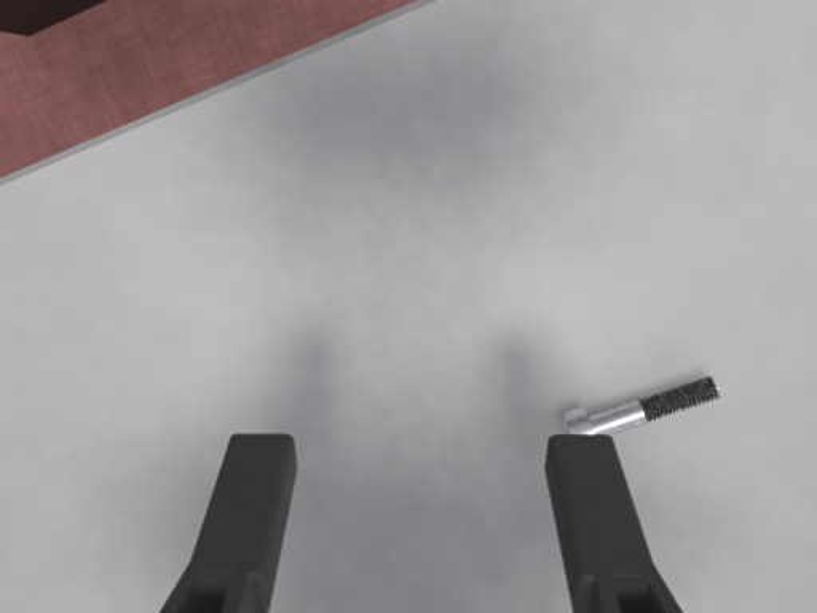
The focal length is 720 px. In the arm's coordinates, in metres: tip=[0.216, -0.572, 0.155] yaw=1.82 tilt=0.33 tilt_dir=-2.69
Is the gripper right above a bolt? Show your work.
Bolt: pixel (642, 409)
Spot straight below the gripper: (438, 333)
Gap right in the image ≈ 0.047 m
Gap up in the image ≈ -0.014 m
Image right, in the arm's axes = (cos(yaw), sin(yaw)) = (cos(1.82), sin(1.82)) = (-0.247, 0.969)
Image up, in the arm's axes = (-sin(yaw), cos(yaw)) = (-0.969, -0.247)
Move = gap right × image right + gap up × image up = 0.047 × (-0.247, 0.969) + (-0.014) × (-0.969, -0.247) = (0.002, 0.049) m
New position = tip + move = (0.216, -0.572) + (0.002, 0.049) = (0.218, -0.523) m
Distance to move = √(0.002² + 0.049²) = 0.049 m
Lined up (within 0.02 m)? 0.049 ≥ 0.02, so no
